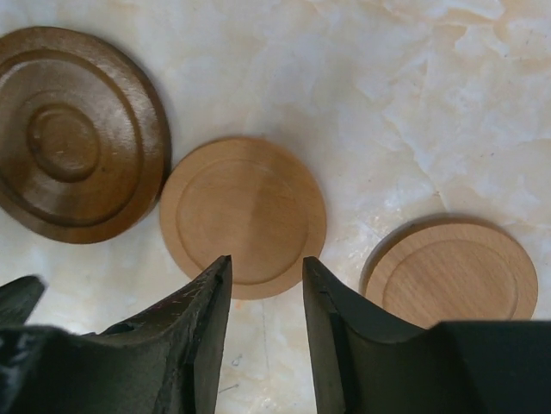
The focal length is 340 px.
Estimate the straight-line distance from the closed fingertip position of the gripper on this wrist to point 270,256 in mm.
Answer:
34

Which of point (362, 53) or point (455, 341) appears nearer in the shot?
point (455, 341)

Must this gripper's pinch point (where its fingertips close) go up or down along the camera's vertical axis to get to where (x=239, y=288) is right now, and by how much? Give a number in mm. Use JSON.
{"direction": "down", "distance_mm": 24}

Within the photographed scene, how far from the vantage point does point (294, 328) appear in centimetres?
20.2

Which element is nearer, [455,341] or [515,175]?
[455,341]

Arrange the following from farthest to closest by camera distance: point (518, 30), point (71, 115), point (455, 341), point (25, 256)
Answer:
point (25, 256), point (71, 115), point (518, 30), point (455, 341)

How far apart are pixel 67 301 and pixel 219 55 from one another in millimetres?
176

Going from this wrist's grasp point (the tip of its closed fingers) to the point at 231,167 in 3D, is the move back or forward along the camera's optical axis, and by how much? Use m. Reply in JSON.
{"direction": "forward", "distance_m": 0.021}

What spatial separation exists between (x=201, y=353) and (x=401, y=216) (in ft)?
0.420

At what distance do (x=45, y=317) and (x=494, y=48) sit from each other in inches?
11.58

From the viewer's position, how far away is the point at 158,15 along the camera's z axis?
6.23 inches

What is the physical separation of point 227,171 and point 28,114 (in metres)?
0.107

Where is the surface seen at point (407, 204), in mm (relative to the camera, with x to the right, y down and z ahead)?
(68, -3, 174)

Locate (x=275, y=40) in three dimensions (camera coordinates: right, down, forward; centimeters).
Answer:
(0.0, -7.9, 15.7)

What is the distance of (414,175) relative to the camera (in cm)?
16.9

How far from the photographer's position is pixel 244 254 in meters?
0.184

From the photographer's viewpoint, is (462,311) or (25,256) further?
(25,256)

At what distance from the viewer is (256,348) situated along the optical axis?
20.9cm

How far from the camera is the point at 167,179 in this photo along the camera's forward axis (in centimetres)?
17.6

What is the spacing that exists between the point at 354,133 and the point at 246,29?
7.0 cm

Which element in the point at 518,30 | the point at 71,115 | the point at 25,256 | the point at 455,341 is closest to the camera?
the point at 455,341

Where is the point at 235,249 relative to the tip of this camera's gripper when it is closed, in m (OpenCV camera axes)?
(-0.018, 0.001, 0.035)

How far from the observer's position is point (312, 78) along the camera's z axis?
160 mm

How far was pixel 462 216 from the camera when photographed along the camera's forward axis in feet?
0.567

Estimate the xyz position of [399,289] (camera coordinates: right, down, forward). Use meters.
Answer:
(0.066, 0.043, 0.180)

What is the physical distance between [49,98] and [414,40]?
179 millimetres

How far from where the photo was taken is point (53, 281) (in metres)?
0.208
